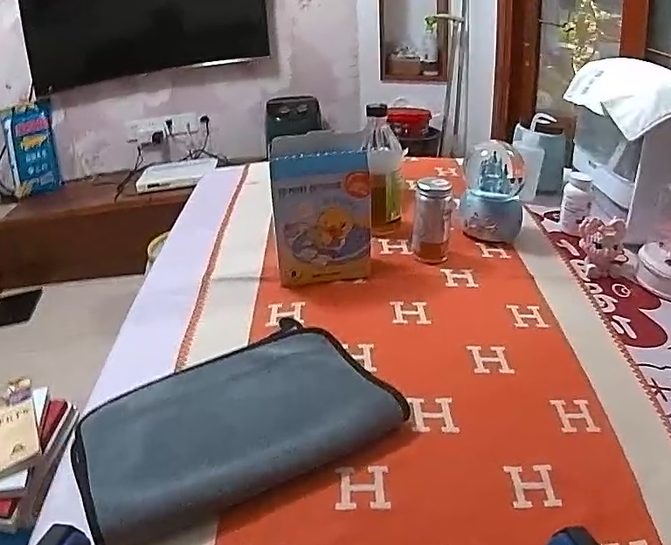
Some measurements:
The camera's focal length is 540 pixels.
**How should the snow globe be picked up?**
Gently, holding it by its solid base

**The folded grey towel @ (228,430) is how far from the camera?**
0.46 m

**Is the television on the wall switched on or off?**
The television appears to be off, as its screen is dark.

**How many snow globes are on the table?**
Just one

